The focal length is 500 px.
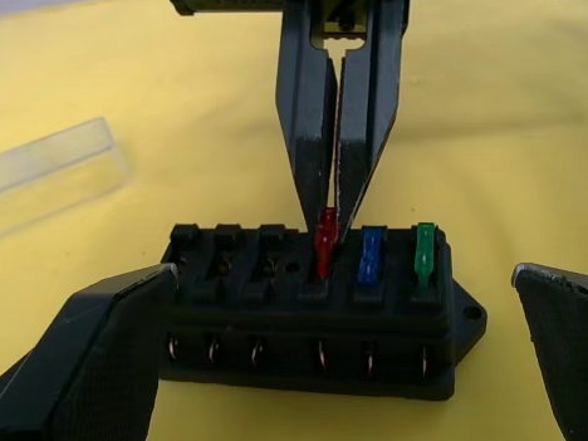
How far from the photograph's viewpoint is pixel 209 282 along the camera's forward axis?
0.467ft

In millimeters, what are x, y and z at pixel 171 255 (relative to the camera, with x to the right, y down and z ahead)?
(-39, 11, 156)

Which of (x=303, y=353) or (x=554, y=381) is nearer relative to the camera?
(x=554, y=381)

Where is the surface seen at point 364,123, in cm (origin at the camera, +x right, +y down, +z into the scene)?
(1.9, -2.6, 13.5)

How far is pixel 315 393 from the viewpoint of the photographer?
142 millimetres

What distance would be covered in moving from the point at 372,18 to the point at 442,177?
0.078 m

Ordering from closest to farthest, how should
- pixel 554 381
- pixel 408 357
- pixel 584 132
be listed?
pixel 554 381, pixel 408 357, pixel 584 132

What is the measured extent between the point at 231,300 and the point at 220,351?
0.058 feet

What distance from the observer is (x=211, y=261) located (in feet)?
0.493

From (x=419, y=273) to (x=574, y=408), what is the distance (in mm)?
54

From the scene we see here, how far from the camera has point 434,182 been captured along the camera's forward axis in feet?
0.643

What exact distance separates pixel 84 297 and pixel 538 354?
0.271ft

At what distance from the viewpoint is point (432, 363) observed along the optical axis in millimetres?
131

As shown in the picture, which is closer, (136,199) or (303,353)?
(303,353)

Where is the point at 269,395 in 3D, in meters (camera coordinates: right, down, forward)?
(-0.007, 0.052, 0.145)

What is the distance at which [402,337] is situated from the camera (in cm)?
12.6

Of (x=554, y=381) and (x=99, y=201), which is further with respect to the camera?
(x=99, y=201)

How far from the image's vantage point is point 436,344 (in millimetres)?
126

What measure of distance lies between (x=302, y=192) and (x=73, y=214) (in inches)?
5.30

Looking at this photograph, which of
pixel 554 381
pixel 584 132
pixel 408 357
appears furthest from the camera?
pixel 584 132

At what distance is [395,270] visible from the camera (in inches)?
5.31

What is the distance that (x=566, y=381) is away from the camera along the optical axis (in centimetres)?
8.3

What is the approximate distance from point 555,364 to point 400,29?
0.096 meters
